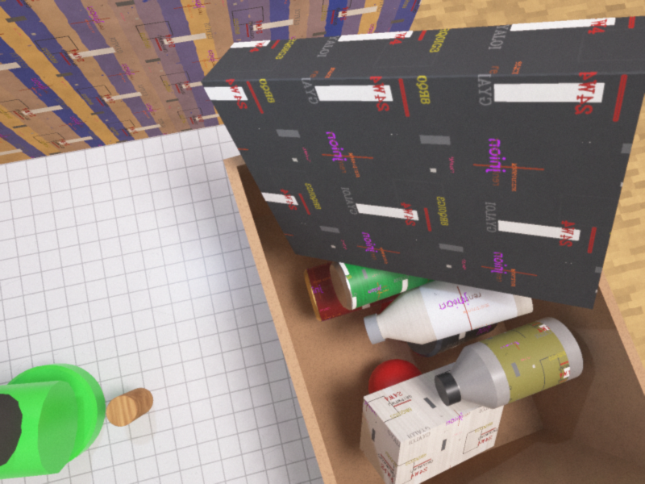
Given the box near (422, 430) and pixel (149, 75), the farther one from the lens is pixel (149, 75).
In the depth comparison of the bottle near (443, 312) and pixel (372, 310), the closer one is the bottle near (443, 312).
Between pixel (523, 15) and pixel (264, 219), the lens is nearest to pixel (264, 219).
